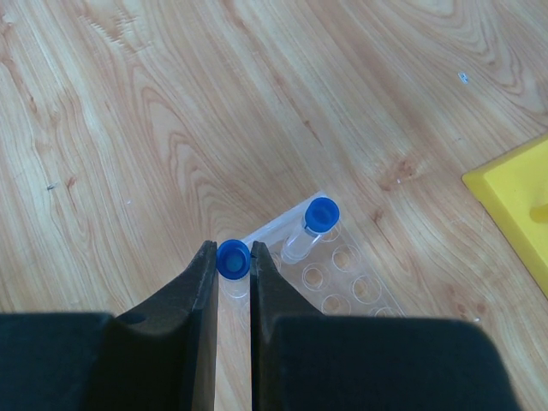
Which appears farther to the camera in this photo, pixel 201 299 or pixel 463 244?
pixel 463 244

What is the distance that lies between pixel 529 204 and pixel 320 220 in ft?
0.476

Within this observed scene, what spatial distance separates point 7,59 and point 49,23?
43 mm

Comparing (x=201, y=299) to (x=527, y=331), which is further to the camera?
(x=527, y=331)

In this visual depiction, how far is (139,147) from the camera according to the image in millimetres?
251

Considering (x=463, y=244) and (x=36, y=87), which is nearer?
(x=463, y=244)

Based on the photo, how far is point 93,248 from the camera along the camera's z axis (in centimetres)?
23.8

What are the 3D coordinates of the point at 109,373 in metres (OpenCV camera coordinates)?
(-0.018, 0.019, 0.039)

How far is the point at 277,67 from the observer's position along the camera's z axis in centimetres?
25.8

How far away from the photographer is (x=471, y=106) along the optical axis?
246mm

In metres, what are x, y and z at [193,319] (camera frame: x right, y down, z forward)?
(-0.017, 0.023, 0.075)

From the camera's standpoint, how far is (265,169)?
0.244 meters

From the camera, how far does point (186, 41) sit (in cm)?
26.6

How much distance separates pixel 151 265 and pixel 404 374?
22.3cm

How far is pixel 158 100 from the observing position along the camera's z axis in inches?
10.15

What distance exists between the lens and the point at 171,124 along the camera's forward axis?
25.3cm

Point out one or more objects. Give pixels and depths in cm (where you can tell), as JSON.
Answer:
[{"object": "blue-capped tube", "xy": [234, 261], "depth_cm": 12.4}, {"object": "clear multi-well rack", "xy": [337, 282]}]

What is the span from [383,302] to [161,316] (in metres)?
0.176
